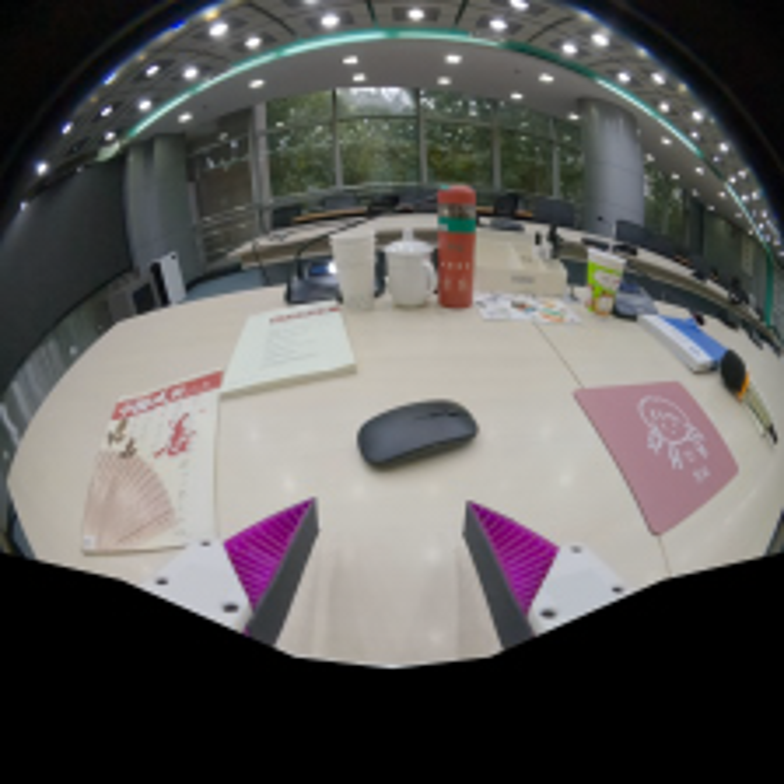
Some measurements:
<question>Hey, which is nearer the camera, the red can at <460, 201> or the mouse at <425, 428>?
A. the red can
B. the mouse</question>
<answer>B</answer>
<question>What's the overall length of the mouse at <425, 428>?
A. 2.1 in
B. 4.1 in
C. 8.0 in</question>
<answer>B</answer>
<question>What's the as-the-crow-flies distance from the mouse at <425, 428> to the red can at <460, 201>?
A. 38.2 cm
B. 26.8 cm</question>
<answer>A</answer>
